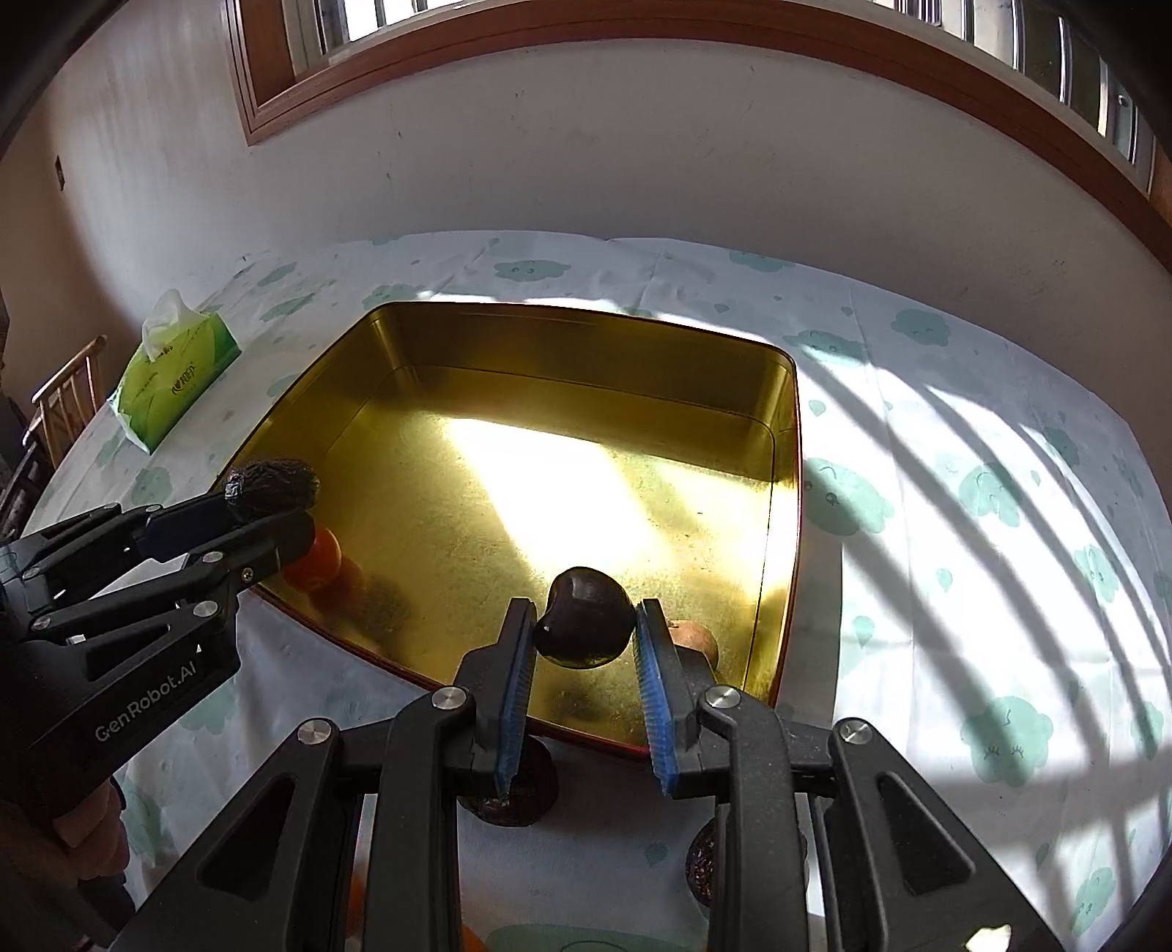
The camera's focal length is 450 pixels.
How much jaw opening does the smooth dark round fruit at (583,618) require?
23 millimeters
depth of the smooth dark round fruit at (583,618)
109 millimeters
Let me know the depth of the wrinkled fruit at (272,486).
131 millimeters
